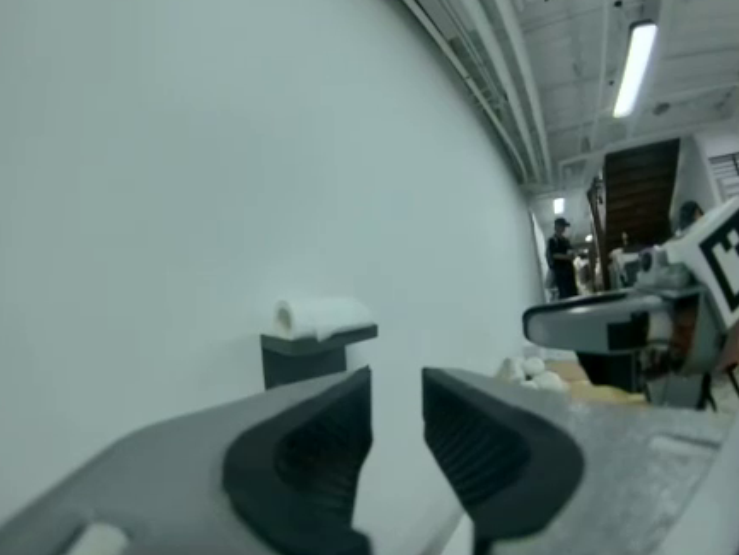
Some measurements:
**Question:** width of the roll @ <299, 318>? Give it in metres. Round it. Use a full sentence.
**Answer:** To fit around the roll @ <299, 318>, the fingers should spread 0.06 metres.

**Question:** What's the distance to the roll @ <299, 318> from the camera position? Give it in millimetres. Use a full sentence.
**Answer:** The roll @ <299, 318> lies at roughly 317 millimetres from the camera.

